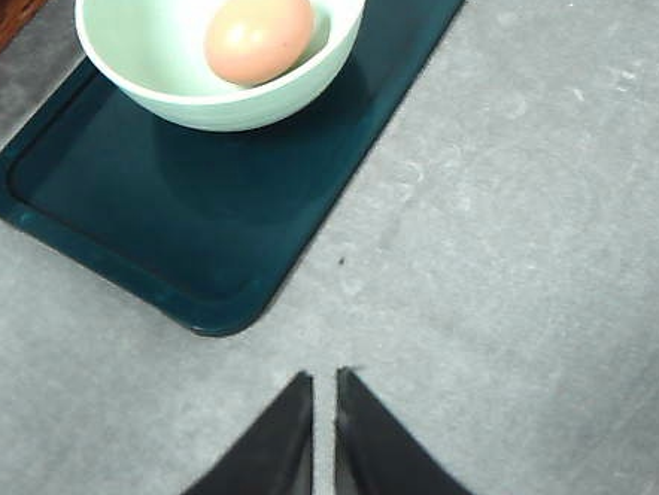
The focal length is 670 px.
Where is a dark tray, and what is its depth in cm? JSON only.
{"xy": [196, 218], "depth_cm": 31.9}
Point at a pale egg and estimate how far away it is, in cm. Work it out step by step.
Location: (261, 30)
Edges: (210, 66), (309, 0)
Size in the image = √((309 - 210)² + (66 - 0)²) = 119 px
True size ≈ 5.8 cm
Distance from the camera = focal length · true size / size in the image = 670 · 5.8 / 119 = 32.7 cm
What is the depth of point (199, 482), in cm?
8.5
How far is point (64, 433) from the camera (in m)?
0.284
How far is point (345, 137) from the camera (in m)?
0.331
